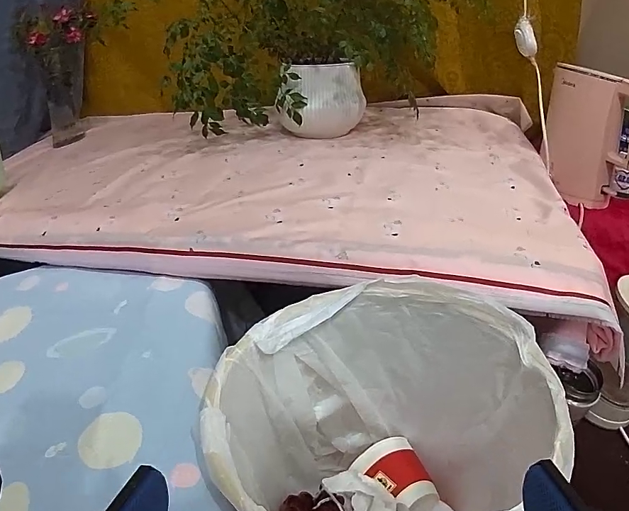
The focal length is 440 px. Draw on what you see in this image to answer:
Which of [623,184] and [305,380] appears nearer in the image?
[305,380]

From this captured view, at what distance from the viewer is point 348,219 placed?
1.521 ft

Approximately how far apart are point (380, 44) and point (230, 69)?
246mm

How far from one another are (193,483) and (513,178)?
0.570m

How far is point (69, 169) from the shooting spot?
2.581 ft

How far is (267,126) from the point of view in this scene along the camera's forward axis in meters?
0.871

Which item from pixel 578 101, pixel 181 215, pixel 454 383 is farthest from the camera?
pixel 578 101

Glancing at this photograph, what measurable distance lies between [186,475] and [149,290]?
0.231 m

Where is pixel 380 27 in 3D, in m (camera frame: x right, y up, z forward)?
(0.090, 0.352, 0.602)

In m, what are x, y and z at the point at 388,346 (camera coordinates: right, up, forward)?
(0.068, -0.084, 0.396)

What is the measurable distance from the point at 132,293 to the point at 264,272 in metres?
0.145

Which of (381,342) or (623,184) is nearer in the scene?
(381,342)

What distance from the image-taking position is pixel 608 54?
67.2 centimetres

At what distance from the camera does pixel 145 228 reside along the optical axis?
0.470 meters

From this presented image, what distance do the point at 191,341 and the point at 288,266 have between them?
113mm

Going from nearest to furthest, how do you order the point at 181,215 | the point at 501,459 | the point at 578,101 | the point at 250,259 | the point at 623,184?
the point at 501,459 < the point at 250,259 < the point at 181,215 < the point at 578,101 < the point at 623,184

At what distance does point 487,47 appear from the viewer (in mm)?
794

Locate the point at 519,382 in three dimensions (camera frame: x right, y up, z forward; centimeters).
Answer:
(15.9, -9.4, 30.4)

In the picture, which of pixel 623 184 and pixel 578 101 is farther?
pixel 623 184

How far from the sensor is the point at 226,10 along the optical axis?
820 mm

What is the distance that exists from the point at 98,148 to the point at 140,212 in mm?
529

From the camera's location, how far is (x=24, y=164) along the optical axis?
0.932 meters

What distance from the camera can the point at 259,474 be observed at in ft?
1.063
